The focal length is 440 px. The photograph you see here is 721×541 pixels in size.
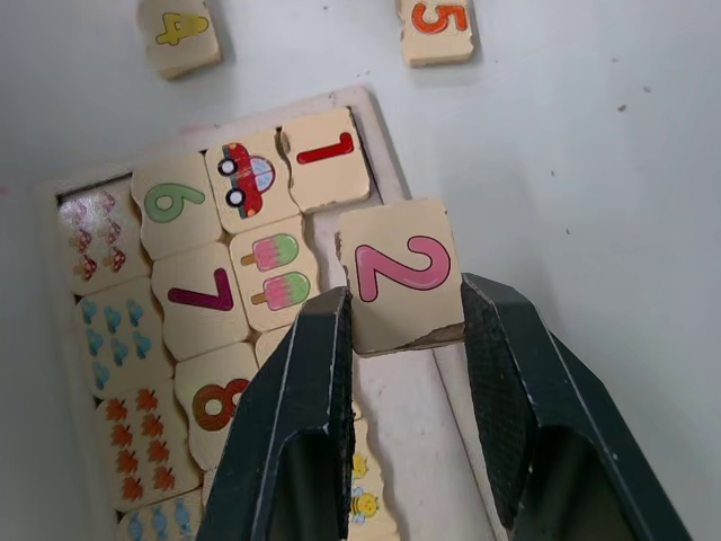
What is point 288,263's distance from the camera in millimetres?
150

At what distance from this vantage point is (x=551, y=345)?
71 millimetres

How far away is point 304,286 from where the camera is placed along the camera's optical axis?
5.84 inches

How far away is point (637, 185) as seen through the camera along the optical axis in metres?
0.16

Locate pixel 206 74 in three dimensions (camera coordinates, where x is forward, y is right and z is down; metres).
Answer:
(0.167, -0.059, -0.073)

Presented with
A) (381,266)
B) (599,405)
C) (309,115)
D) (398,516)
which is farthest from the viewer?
(309,115)

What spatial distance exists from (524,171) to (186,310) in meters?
0.13

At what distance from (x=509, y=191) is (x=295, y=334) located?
0.11 m

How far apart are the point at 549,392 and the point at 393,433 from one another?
3.45 inches

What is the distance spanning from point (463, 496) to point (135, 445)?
0.352 feet

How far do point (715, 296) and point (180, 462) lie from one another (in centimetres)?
18.8

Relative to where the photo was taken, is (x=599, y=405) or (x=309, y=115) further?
(x=309, y=115)

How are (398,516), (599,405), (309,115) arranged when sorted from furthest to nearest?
(309,115) → (398,516) → (599,405)

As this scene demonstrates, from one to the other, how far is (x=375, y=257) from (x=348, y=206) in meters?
0.06

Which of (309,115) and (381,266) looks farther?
(309,115)

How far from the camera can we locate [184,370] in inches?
5.70

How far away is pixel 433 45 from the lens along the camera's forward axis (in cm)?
16.3

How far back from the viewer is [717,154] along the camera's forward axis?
0.16 m

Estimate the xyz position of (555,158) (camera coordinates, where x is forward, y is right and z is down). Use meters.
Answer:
(0.158, 0.071, -0.039)

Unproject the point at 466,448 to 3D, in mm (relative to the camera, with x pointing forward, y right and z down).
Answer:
(141, 35, 59)

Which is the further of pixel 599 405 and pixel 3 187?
pixel 3 187

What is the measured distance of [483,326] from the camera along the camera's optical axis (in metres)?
0.08

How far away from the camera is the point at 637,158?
157 mm
